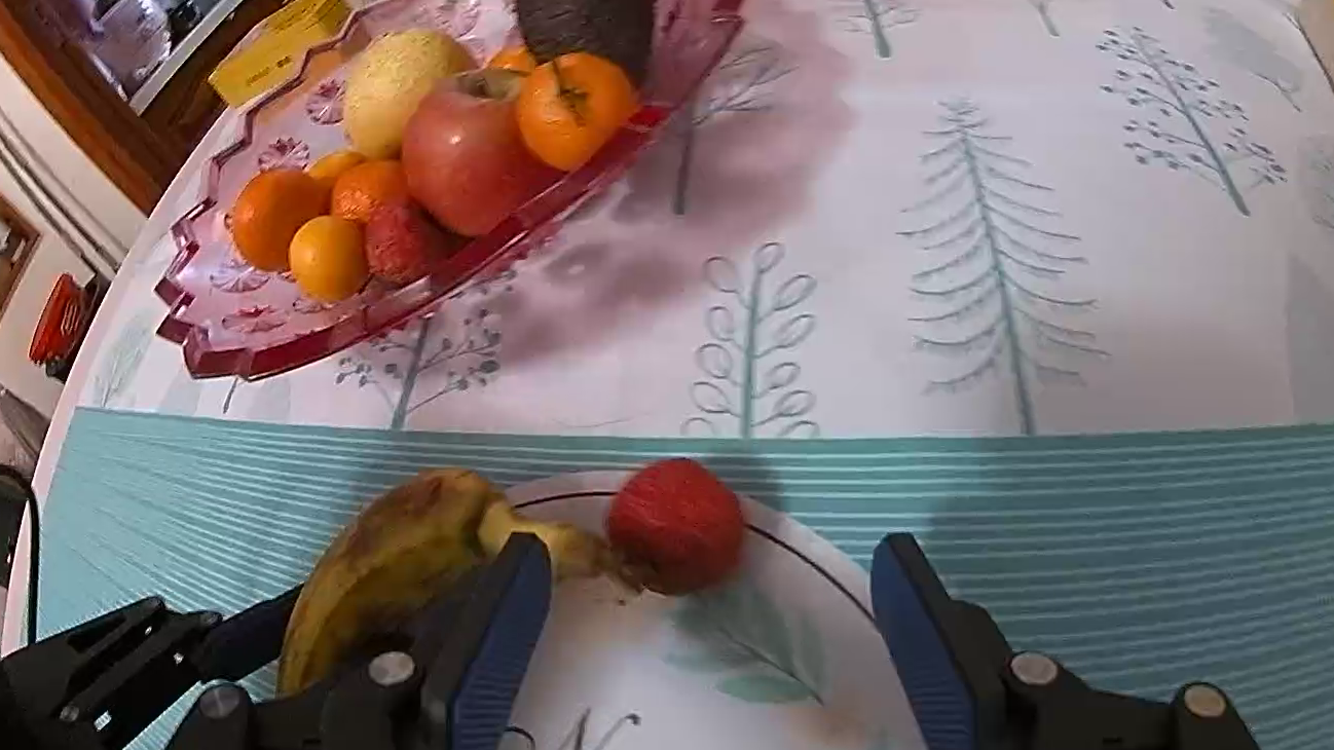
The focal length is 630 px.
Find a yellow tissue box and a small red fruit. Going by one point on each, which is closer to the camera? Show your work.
Yellow tissue box: at (271, 53), depth ≈ 42.0 cm
Small red fruit: at (670, 554), depth ≈ 13.5 cm
Compare the depths: 13.5 < 42.0
Closer: small red fruit
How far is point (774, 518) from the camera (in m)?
0.164
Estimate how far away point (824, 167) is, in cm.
22.0
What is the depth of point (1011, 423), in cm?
16.0
